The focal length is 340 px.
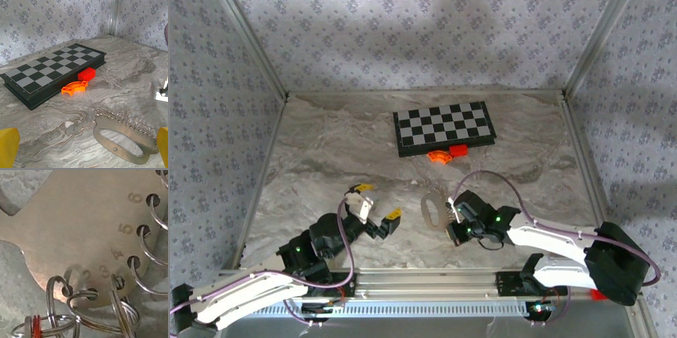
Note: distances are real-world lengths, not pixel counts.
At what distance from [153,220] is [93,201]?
0.067 ft

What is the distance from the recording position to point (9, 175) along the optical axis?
0.401ft

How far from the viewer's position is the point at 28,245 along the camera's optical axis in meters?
0.122

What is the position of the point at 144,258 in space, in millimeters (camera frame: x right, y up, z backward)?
(19, -1, -115)

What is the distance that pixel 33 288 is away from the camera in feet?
0.404

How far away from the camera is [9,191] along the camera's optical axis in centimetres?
12.3

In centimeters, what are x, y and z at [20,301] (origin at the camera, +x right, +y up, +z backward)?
(-2.3, -1.8, -12.4)

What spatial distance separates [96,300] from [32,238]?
3.1cm

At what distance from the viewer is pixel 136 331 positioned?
11.7cm

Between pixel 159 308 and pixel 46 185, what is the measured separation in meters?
0.056

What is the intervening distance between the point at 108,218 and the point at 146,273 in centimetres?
2.2

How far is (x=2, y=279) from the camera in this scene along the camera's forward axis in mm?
125

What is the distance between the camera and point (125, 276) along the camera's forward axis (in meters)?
0.116

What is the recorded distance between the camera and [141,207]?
0.376ft

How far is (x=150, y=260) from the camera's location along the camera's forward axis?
11.5 centimetres

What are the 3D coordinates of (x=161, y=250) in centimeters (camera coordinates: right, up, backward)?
(2.4, 0.1, -11.4)
